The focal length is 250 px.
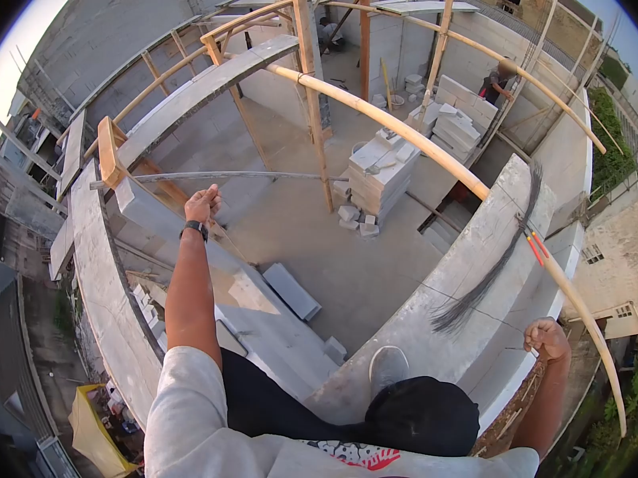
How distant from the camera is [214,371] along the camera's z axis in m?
0.28

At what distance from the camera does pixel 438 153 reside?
0.89 meters

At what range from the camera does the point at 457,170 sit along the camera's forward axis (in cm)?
85.8

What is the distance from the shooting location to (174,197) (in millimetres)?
1945

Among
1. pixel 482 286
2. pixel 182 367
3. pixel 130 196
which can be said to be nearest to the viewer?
pixel 182 367

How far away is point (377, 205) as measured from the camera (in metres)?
2.31

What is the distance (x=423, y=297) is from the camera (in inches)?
26.54

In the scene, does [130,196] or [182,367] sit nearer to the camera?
[182,367]

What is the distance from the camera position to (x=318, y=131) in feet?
5.32

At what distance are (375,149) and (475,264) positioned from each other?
64.07 inches

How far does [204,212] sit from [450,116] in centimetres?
310.6

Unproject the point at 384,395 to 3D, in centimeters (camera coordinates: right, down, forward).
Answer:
(14.4, 34.7, 44.8)

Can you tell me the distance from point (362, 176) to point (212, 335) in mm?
1923

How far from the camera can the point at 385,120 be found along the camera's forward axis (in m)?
0.98

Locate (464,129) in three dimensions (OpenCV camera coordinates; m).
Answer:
(1.767, -1.350, 2.400)

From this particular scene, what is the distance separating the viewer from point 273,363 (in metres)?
0.78

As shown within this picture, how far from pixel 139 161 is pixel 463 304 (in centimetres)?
166.9

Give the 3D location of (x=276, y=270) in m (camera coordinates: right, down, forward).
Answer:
(-0.395, 0.299, 2.278)

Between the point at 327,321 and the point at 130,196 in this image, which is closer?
the point at 130,196

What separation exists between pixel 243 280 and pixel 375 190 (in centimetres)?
132.2

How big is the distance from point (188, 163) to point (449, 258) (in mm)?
2065

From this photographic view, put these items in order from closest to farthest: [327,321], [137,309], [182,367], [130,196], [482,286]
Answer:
1. [182,367]
2. [482,286]
3. [137,309]
4. [130,196]
5. [327,321]
